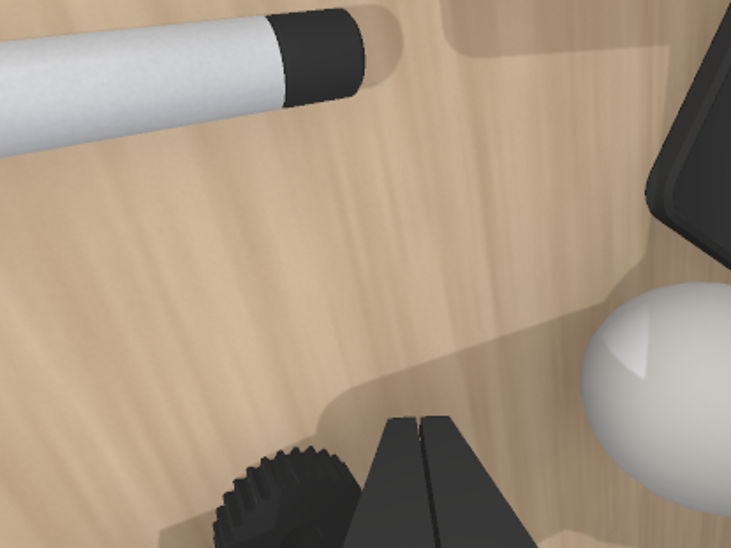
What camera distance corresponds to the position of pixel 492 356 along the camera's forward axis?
127 mm

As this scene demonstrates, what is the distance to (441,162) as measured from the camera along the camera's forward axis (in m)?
0.104

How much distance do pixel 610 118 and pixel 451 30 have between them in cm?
5.3

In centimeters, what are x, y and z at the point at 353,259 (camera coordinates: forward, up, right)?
(10.1, 0.3, -0.3)

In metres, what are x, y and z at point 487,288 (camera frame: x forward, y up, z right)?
(0.119, -0.003, 0.031)

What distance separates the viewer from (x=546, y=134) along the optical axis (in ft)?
0.375

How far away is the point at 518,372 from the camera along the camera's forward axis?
0.436ft

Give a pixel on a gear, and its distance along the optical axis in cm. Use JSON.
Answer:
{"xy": [275, 511], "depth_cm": 9.7}

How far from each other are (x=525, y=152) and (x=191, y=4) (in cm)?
7.7

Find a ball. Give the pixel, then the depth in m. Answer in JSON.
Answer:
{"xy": [707, 397], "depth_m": 0.099}

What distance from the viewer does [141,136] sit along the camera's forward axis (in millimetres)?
78

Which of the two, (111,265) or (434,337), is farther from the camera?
(434,337)

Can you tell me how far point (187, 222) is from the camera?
3.33 inches

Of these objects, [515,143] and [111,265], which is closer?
[111,265]

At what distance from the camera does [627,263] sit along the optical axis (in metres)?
0.141

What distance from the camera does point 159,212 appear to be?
0.082 meters

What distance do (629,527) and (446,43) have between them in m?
0.189

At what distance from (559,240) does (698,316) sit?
3.5 centimetres
